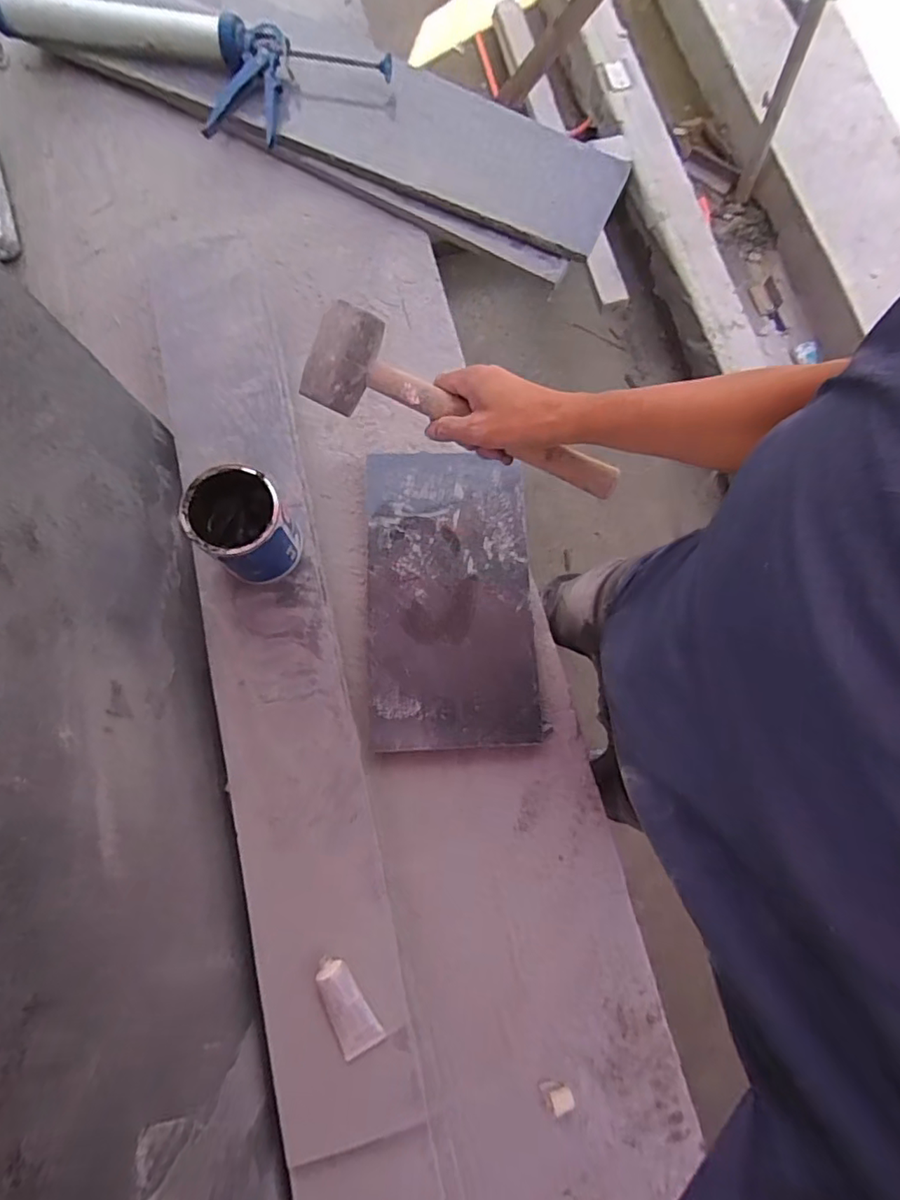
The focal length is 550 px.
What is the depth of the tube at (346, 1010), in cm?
57.5
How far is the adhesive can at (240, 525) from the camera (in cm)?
63.7
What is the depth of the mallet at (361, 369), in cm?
55.2
